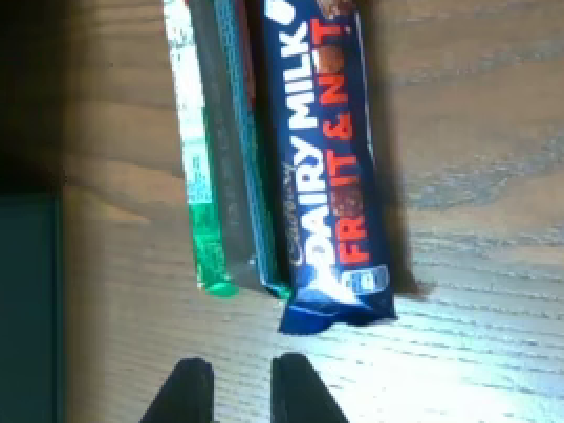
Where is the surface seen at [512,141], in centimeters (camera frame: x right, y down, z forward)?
(6.4, -2.0, 19.3)

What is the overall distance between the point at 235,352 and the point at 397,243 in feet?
0.265

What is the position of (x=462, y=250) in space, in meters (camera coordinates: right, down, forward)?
(0.053, 0.011, 0.206)

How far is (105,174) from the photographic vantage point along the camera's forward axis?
0.289 m

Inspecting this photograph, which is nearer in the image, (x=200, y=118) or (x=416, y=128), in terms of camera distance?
(x=416, y=128)

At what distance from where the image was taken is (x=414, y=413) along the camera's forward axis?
222 mm

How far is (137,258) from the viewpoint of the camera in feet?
0.935

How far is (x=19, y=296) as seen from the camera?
0.969 feet

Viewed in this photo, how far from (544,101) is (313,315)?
3.65 inches

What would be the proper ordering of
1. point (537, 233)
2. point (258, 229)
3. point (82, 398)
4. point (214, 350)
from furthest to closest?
point (82, 398), point (214, 350), point (258, 229), point (537, 233)

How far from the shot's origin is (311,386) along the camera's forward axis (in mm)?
84

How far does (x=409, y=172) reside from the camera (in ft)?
0.695

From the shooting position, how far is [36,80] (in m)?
0.309

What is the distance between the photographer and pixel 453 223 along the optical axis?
20.6 cm

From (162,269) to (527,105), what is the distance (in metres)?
0.154

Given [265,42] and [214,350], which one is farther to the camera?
[214,350]

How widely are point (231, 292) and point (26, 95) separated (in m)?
0.149

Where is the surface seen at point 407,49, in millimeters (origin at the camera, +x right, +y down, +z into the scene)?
(38, -49, 206)

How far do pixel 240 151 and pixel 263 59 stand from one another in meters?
0.032

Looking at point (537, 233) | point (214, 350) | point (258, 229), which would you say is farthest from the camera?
point (214, 350)

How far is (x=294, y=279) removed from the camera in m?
0.221

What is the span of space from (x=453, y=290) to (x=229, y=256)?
0.239 feet

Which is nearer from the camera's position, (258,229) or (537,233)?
(537,233)
